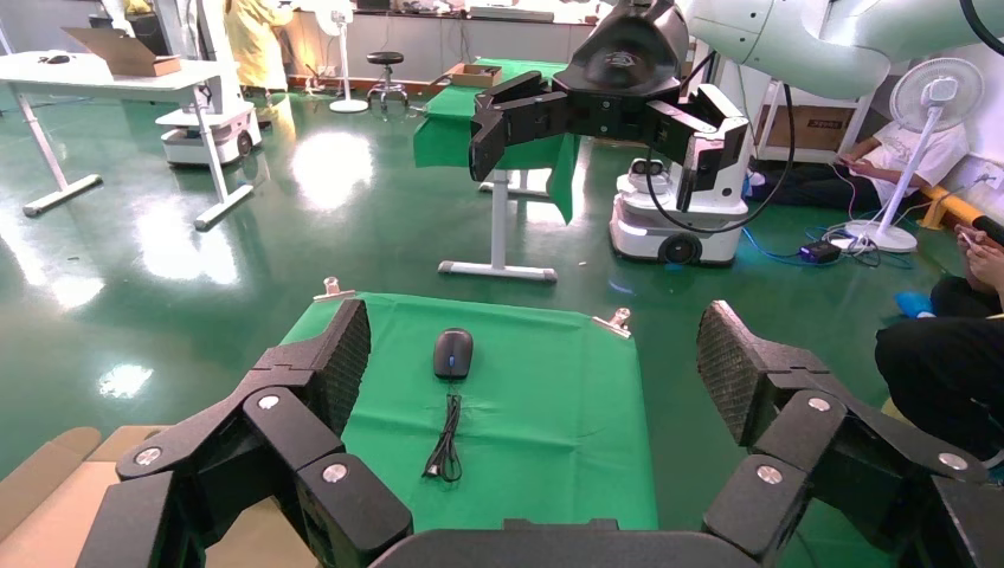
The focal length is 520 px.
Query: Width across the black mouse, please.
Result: 59 millimeters
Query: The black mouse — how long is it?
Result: 84 millimeters
